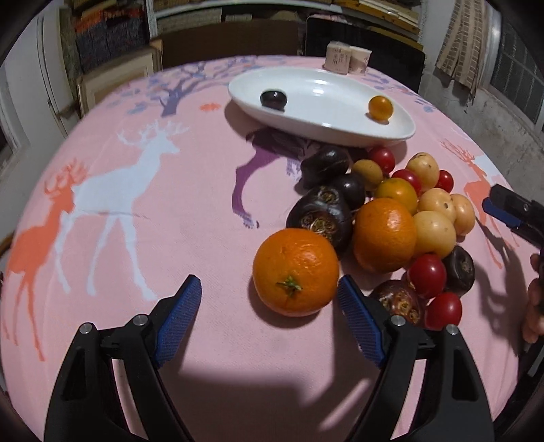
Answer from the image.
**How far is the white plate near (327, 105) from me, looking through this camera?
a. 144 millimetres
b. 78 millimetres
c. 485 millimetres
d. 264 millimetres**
d.

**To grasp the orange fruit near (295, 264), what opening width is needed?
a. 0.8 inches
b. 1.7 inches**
b.

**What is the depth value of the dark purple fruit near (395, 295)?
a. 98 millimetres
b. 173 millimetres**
a.

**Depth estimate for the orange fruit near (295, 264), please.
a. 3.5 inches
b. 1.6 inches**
a.

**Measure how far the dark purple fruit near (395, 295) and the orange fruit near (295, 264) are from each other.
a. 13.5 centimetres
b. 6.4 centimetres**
b.

